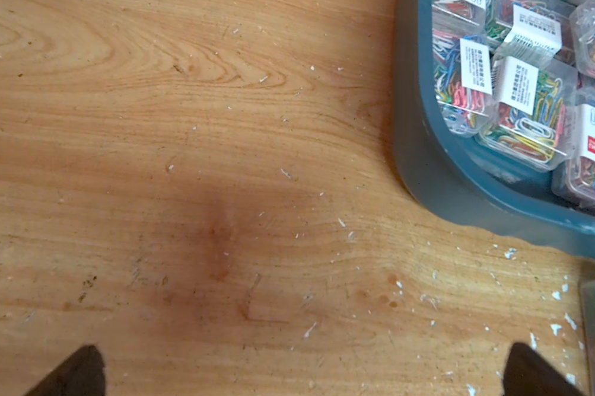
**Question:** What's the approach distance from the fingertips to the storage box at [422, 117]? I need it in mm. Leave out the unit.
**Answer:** 96

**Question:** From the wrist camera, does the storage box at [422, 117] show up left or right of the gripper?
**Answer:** right

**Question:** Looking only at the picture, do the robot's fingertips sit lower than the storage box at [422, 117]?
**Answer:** yes

